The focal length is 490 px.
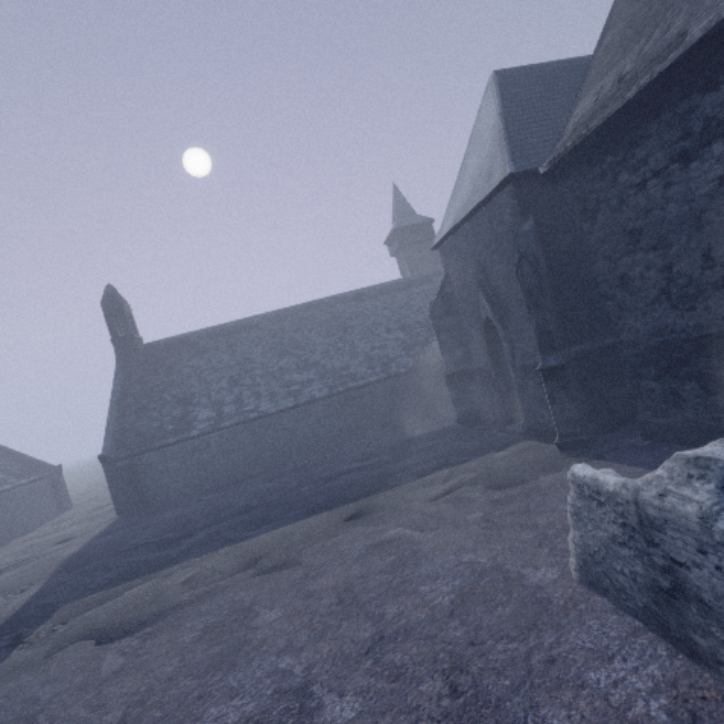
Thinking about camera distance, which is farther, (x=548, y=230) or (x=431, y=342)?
(x=431, y=342)

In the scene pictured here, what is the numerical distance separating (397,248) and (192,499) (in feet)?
102

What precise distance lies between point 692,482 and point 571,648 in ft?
8.00

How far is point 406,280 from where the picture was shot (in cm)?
3449

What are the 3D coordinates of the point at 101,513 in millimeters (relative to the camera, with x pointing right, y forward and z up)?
(-14936, 29005, -8783)

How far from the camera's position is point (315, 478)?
19.6m

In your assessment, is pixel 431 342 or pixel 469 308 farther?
pixel 431 342

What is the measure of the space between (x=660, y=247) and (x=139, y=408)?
26227mm

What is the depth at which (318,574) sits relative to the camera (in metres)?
9.60

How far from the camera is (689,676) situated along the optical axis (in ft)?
13.9

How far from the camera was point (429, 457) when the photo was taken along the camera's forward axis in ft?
56.0

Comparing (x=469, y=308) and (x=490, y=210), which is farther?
(x=469, y=308)

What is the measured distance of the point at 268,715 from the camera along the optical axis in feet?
18.9

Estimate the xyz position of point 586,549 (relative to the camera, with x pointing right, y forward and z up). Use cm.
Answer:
(288, 594, -241)

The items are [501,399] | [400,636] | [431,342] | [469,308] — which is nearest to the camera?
[400,636]

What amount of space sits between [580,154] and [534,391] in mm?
6731

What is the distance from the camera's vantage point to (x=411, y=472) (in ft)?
51.3

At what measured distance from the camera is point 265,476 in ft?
78.6

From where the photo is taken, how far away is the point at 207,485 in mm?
25873

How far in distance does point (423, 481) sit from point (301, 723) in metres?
9.03

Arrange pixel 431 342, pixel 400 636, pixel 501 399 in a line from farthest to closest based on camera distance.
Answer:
pixel 431 342, pixel 501 399, pixel 400 636

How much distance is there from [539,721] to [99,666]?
7.76 metres

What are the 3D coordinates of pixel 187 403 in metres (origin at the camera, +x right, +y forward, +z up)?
(-9.48, 27.56, -2.35)
